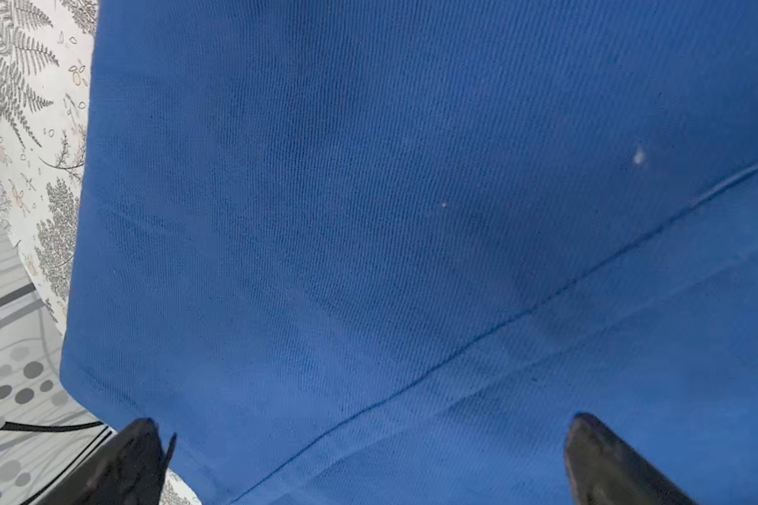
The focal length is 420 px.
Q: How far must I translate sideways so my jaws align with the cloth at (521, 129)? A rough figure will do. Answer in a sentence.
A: The arm's lateral step to align the jaws with the cloth at (521, 129) is 44 mm right.
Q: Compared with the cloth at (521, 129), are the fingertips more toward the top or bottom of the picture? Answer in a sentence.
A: The fingertips are nearer the bottom of the picture than the cloth at (521, 129).
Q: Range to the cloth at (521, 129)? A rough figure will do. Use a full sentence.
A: The distance from the camera to the cloth at (521, 129) comes out to 110 mm.
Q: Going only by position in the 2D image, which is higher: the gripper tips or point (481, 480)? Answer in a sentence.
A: The gripper tips are higher in the 2D image.
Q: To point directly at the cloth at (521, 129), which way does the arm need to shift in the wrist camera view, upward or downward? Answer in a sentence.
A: Pointing the TCP at the cloth at (521, 129) means moving it in the image up.
